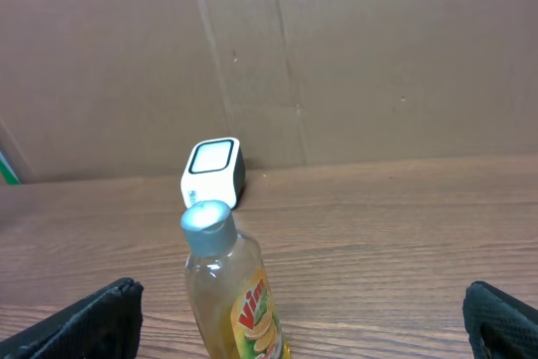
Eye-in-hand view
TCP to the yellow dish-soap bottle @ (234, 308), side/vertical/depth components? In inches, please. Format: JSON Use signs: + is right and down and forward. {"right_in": -2.0, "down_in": 3.8, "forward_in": 3.4}
